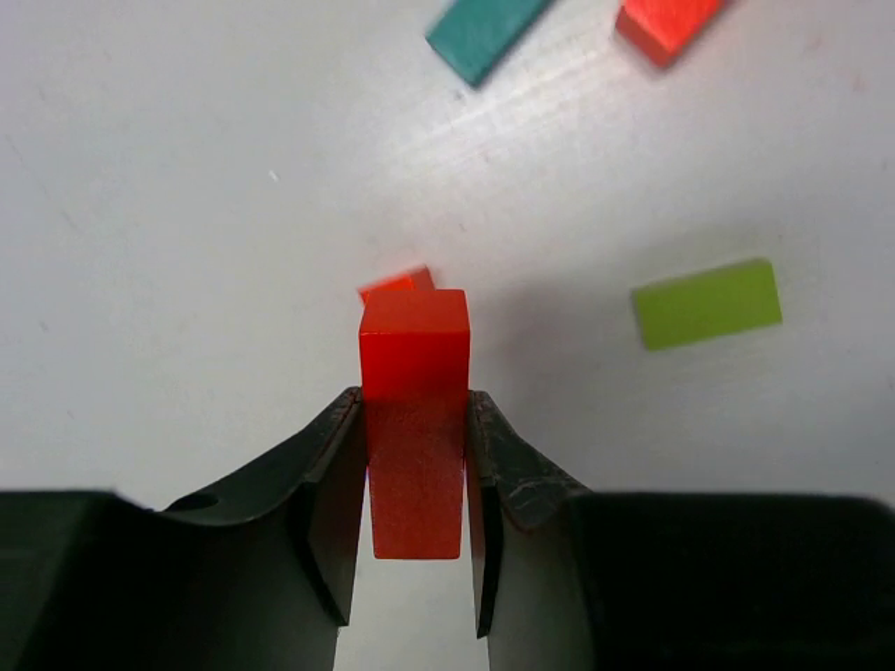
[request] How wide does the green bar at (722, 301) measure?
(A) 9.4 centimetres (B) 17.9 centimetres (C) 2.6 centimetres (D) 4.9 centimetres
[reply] C
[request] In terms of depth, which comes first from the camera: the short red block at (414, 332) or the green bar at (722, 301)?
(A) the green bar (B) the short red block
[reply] B
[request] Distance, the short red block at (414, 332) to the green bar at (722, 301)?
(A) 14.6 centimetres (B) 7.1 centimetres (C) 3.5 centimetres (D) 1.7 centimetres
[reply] A
